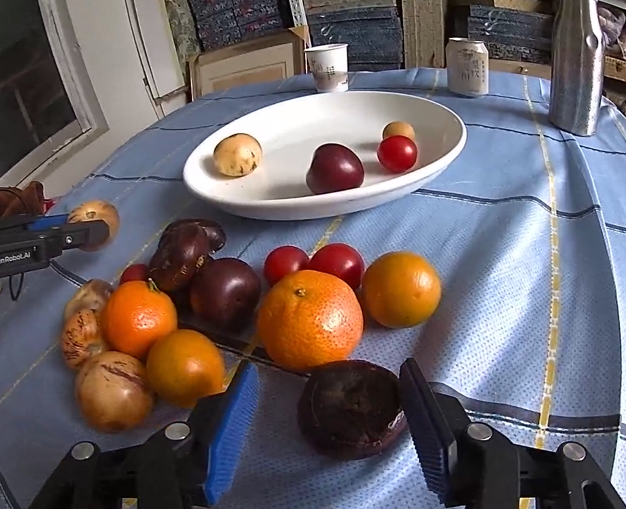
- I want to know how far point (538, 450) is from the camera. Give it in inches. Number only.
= 2.4
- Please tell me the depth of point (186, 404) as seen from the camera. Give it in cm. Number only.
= 13.3
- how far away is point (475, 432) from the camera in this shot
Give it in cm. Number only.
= 6.8
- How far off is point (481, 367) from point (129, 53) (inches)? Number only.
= 68.1
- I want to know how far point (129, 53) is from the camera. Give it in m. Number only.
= 1.191
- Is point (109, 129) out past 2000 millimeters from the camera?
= no
